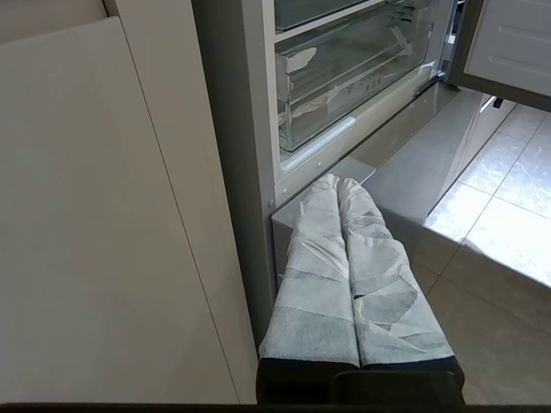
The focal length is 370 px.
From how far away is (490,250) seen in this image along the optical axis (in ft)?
4.45

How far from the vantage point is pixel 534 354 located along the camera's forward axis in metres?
1.07

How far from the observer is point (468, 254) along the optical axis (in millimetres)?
1343

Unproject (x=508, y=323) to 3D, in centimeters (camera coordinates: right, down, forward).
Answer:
(75.7, 38.0, 114.8)

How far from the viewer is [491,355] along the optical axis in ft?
3.53

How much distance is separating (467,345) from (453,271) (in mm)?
276

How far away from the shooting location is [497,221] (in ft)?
4.75

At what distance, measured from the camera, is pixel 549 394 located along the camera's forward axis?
0.98 m

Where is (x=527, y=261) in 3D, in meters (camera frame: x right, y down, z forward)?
(0.940, 0.207, 1.316)

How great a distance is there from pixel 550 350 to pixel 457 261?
393 mm

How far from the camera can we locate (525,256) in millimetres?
1334

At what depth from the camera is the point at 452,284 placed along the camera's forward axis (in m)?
1.26
